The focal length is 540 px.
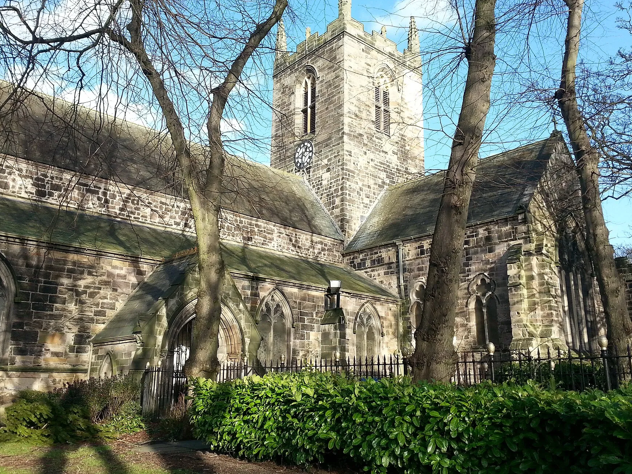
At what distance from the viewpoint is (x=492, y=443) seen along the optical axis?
530cm

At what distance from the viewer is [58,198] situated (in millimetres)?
15142

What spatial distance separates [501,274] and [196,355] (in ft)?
38.5

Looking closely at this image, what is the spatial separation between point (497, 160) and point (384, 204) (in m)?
5.77

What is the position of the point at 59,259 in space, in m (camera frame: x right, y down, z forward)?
(-6.62, 0.58, 13.84)

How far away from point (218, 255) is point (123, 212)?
8.50m

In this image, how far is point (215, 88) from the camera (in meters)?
9.00

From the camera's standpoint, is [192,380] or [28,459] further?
[192,380]

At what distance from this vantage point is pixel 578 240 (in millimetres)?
20268

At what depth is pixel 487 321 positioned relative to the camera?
18.4 metres

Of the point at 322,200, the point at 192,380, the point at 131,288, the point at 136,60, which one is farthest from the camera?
the point at 322,200

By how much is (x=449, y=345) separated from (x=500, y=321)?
11.4m

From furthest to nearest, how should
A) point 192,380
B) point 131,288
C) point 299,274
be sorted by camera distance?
point 299,274 → point 131,288 → point 192,380

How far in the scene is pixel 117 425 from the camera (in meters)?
10.4

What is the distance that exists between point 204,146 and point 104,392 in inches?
227

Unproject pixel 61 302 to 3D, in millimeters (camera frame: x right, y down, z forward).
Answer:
(-6529, 1669, 13766)

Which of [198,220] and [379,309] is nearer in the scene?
[198,220]

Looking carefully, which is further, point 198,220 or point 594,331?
point 594,331

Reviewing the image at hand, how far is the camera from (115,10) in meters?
5.47

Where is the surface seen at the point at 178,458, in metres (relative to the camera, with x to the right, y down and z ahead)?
(-2.10, 3.36, 8.21)

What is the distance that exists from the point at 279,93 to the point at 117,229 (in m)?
16.7

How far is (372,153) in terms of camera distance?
2685 cm

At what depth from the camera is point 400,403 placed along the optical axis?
20.5 ft
